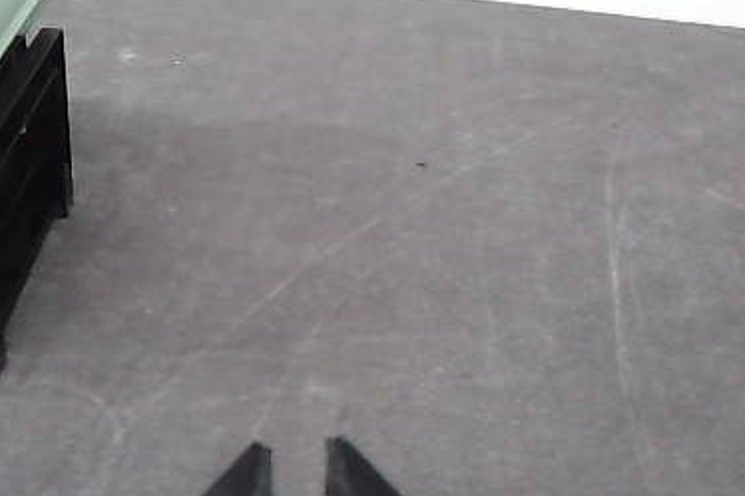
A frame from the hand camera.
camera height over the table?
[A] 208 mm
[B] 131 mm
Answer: A
